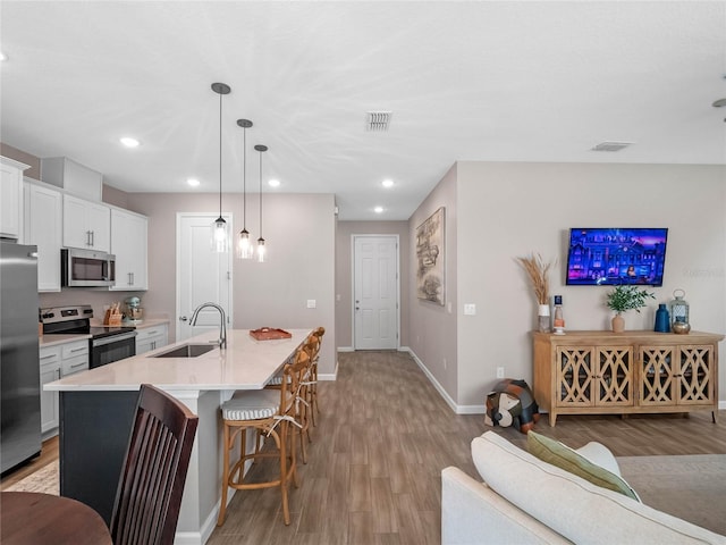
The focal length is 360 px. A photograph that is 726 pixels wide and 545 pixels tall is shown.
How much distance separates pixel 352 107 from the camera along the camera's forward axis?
105 inches

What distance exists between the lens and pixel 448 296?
421cm

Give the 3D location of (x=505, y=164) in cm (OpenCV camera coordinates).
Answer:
(152, -116, 388)

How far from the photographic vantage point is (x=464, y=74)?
2.24 meters

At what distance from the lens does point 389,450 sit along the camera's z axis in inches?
117

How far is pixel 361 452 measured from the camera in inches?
116

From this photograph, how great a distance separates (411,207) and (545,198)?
2544 millimetres

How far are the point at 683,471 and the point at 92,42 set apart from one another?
14.8 ft

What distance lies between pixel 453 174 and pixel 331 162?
1.34m

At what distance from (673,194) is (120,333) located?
20.4 ft

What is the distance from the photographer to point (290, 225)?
5.12 meters

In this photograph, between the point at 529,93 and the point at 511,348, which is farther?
the point at 511,348

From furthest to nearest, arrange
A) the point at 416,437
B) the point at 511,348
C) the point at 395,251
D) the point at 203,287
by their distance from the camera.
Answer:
the point at 395,251, the point at 203,287, the point at 511,348, the point at 416,437

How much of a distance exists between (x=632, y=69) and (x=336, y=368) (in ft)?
15.2

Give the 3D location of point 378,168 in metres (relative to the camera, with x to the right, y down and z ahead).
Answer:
(0.17, -1.18, 4.10)

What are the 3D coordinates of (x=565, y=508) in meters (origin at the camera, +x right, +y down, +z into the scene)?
(0.50, 0.58, 0.90)

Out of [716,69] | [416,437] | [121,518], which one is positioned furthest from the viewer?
[416,437]

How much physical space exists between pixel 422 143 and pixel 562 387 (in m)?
2.68

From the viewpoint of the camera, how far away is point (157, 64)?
2.12 metres

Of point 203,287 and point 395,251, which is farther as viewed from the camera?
point 395,251

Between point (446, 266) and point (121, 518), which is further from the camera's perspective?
point (446, 266)

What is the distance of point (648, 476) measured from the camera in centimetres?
242

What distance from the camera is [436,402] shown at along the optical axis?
4219 millimetres
